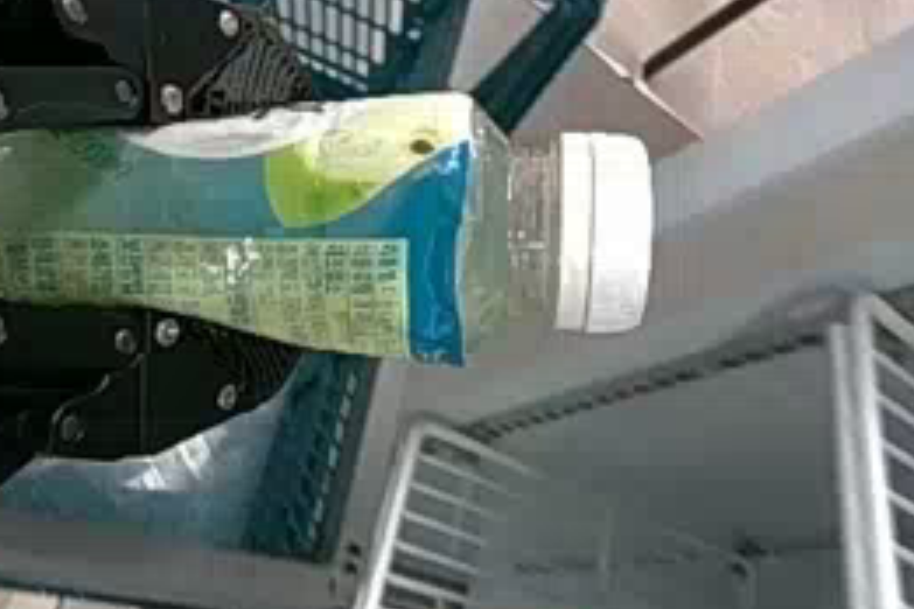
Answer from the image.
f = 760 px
[request] Suppose a robot drags the white cap near 604,159 a little to the left. Relative to the image, is that away from the centre or toward the centre? Return JSON.
[reply] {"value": "toward the centre"}
[request] Always grabbing the leftmost remaining item in view, which of the white cap near 604,159 or the bottle near 334,225 gets picked second? Return JSON.
[reply] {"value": "the white cap"}
